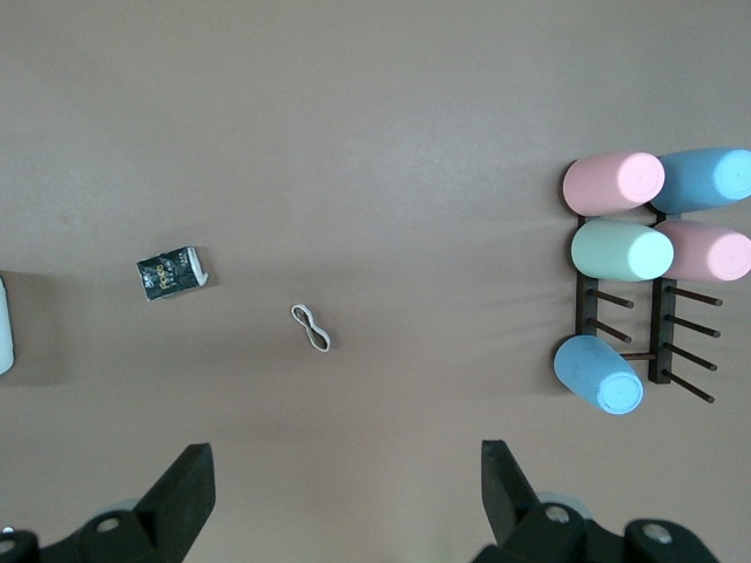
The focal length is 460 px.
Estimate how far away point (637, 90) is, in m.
0.576
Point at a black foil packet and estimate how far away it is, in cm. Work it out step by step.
Position in the image: (173, 273)
Edges: (143, 282), (201, 264)
Apparent size = sqrt((201 - 143)^2 + (282 - 264)^2) = 61 px
True size: about 8.3 cm
Depth = focal length * true size / apparent size = 460 * 8.3 / 61 = 62.6 cm
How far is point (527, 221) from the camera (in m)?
0.604
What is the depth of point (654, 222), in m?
0.604
